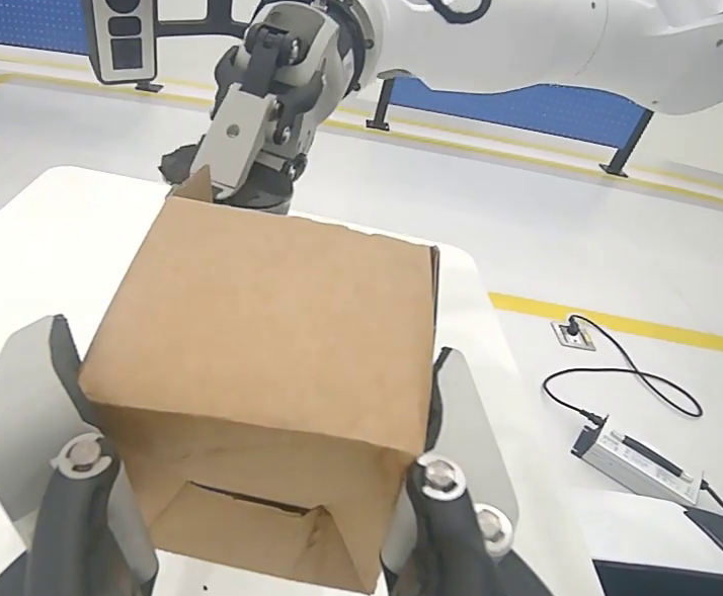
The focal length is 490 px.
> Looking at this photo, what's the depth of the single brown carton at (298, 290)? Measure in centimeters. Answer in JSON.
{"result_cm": 12}
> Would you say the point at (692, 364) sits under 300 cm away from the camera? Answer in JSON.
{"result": true}
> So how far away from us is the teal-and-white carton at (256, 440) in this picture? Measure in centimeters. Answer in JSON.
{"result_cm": null}
